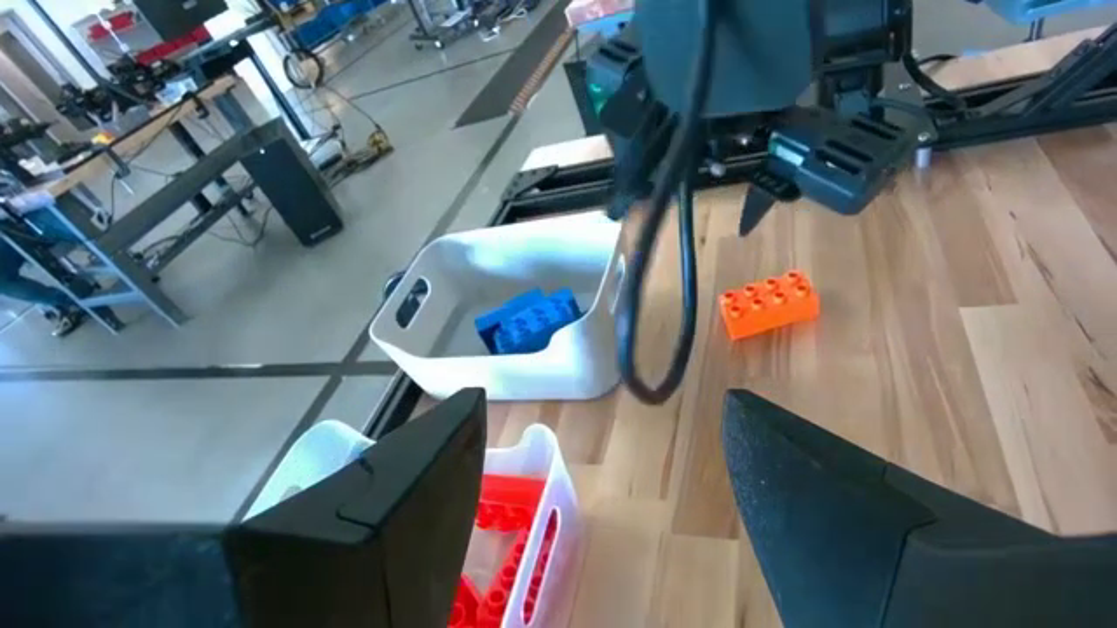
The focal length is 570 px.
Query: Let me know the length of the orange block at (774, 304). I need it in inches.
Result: Roughly 2.6 in.
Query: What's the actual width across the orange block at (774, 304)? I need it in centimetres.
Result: Roughly 3.4 cm.
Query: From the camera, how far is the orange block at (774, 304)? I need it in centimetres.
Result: Roughly 39.8 cm.
